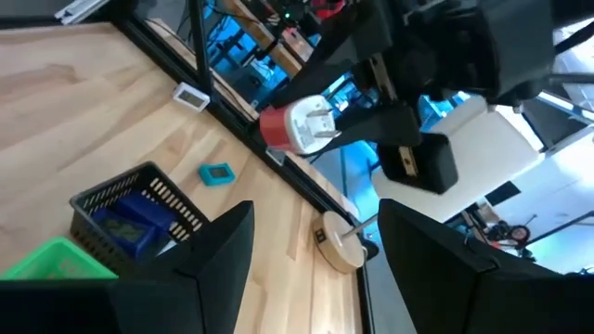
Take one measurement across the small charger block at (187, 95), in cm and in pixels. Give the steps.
Physical size ≈ 6.4 cm
Opposite edges: (175, 88), (205, 105)
Size in the image = √((205 - 175)² + (105 - 88)²) = 34 px
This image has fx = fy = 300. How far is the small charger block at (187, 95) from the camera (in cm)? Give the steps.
Distance from the camera = focal length · physical size / size in the image = 300 · 6.4 / 34 = 56.5 cm
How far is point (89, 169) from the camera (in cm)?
35.7
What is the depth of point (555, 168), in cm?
357.1
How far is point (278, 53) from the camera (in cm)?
158.4
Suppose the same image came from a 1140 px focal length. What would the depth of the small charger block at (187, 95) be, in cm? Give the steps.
Distance from the camera = focal length · physical size / size in the image = 1140 · 6.4 / 34 = 214.6 cm
